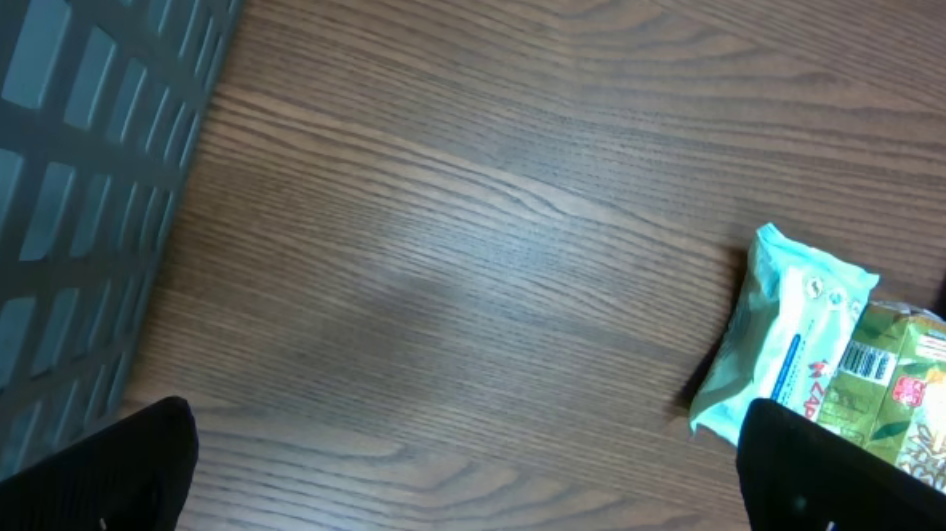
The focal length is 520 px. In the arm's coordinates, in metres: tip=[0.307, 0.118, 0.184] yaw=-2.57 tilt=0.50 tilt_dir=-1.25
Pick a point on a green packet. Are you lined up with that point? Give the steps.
Green packet: pixel (895, 405)
Going straight down, the gripper lands at: (410, 314)
Gap right in the image ≈ 0.273 m
Gap up in the image ≈ -0.050 m
Image right, in the arm's axes = (cos(yaw), sin(yaw)) = (cos(-2.57), sin(-2.57)) = (-0.841, -0.541)
Image up, in the arm's axes = (-sin(yaw), cos(yaw)) = (0.541, -0.841)
Move = gap right × image right + gap up × image up = 0.273 × (-0.841, -0.541) + (-0.050) × (0.541, -0.841) = (-0.257, -0.106) m
New position = tip + move = (0.307, 0.118) + (-0.257, -0.106) = (0.050, 0.012) m
Length of the move = √((-0.257)² + (-0.106)²) = 0.278 m
Lined up (within 0.02 m)? 0.278 ≥ 0.02, so no
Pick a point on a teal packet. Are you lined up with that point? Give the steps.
Teal packet: pixel (805, 290)
Going straight down, the gripper lands at: (410, 314)
Gap right in the image ≈ 0.214 m
Gap up in the image ≈ 0.016 m
Image right, in the arm's axes = (cos(yaw), sin(yaw)) = (cos(-2.57), sin(-2.57)) = (-0.841, -0.541)
Image up, in the arm's axes = (-sin(yaw), cos(yaw)) = (0.541, -0.841)
Move = gap right × image right + gap up × image up = 0.214 × (-0.841, -0.541) + 0.016 × (0.541, -0.841) = (-0.171, -0.129) m
New position = tip + move = (0.307, 0.118) + (-0.171, -0.129) = (0.136, -0.011) m
Length of the move = √((-0.171)² + (-0.129)²) = 0.214 m
Lined up (within 0.02 m)? 0.214 ≥ 0.02, so no
